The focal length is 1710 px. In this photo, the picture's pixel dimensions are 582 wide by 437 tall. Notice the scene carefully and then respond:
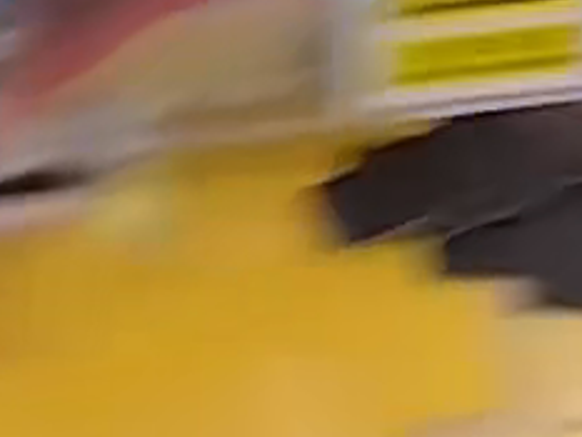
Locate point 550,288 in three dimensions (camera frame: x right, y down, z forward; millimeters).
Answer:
(82, 22, 542)

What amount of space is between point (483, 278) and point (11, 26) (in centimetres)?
17.7

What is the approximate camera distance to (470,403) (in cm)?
52.8

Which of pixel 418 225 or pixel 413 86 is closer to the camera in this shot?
pixel 413 86

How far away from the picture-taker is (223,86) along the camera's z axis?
0.546 m

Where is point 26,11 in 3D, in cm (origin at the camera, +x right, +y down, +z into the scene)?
(-7.1, -5.6, 46.0)

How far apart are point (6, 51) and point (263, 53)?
0.104 m

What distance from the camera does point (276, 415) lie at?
536 millimetres

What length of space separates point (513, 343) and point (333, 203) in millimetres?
77

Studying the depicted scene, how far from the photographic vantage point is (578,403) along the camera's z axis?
0.518m

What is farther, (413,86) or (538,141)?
(538,141)

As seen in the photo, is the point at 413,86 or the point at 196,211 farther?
the point at 196,211

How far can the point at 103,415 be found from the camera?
21.28 inches

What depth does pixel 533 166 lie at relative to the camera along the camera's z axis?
574 millimetres

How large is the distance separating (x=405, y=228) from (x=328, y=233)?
0.083 ft

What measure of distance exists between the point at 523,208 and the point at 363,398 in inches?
3.34

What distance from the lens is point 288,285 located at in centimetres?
55.5

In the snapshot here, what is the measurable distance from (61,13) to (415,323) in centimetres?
15.7

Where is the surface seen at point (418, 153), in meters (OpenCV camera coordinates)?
(0.043, -0.022, 0.578)

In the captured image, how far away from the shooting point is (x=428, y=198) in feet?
1.857

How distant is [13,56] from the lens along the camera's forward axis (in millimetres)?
469
